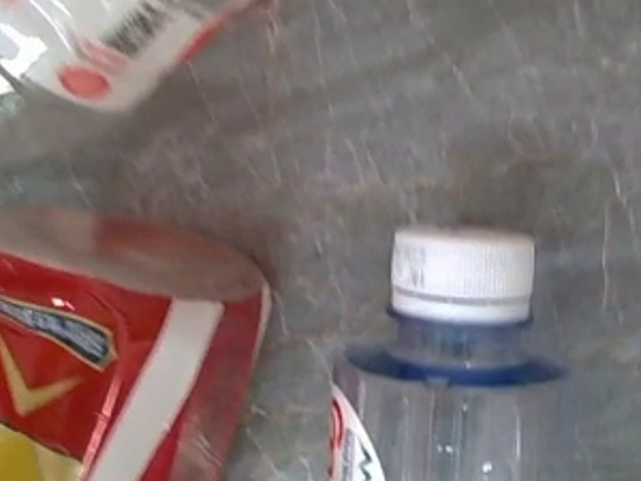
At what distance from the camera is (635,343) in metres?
0.205

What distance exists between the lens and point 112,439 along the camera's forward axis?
0.597 feet

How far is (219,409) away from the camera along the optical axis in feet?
0.687

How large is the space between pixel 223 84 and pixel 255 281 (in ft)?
0.188

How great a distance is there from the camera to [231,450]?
241 millimetres

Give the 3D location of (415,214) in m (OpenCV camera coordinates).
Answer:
(0.025, -0.007, 0.220)

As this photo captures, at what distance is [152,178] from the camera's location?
242 mm

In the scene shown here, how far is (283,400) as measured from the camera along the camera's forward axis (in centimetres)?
23.5

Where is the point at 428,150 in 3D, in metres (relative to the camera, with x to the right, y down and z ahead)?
(0.028, -0.024, 0.218)

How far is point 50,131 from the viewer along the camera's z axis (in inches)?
7.95

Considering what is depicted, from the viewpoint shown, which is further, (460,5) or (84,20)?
(460,5)

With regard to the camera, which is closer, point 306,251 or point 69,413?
point 69,413

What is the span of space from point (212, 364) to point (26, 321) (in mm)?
39

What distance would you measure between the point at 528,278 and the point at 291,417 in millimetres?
84

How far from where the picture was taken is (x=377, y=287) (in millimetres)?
225

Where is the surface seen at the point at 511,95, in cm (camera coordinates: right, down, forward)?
(4.9, -3.7, 21.0)

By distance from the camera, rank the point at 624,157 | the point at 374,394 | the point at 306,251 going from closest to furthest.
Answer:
1. the point at 374,394
2. the point at 624,157
3. the point at 306,251

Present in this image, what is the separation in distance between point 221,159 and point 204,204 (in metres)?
0.013

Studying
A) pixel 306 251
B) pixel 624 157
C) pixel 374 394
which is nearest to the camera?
pixel 374 394

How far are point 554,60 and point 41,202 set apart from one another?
15.0cm

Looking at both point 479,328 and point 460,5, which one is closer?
point 479,328

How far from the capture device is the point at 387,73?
0.219 m

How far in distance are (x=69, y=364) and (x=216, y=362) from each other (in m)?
0.031
